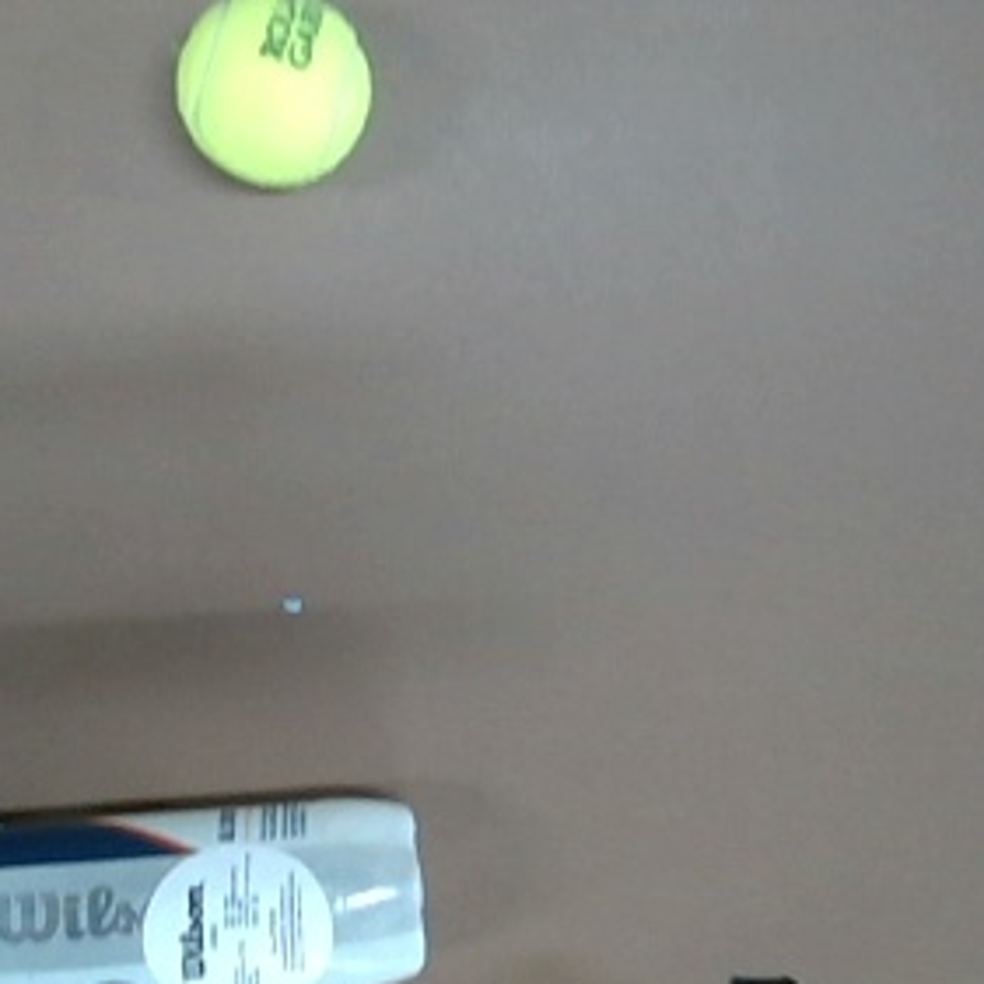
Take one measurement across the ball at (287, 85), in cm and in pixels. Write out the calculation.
Actual size ≈ 6.6 cm
Opposite edges: (176, 85), (369, 85)
Apparent size = 369 - 176 = 193 px
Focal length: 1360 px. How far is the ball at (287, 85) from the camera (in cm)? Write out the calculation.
Depth = focal length × actual size / apparent size = 1360 × 6.6 / 193 = 46.5 cm
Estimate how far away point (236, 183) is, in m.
0.518
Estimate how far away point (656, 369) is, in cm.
54.2
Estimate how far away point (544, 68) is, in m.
0.518
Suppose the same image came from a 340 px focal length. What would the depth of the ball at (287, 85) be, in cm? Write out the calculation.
Depth = focal length × actual size / apparent size = 340 × 6.6 / 193 = 11.6 cm
